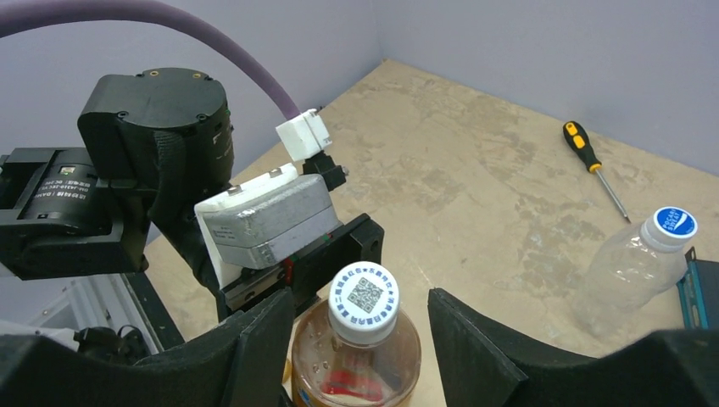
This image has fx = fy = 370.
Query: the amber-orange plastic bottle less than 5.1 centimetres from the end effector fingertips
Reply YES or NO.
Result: YES.
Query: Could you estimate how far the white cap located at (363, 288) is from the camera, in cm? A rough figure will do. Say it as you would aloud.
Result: Fifteen centimetres.
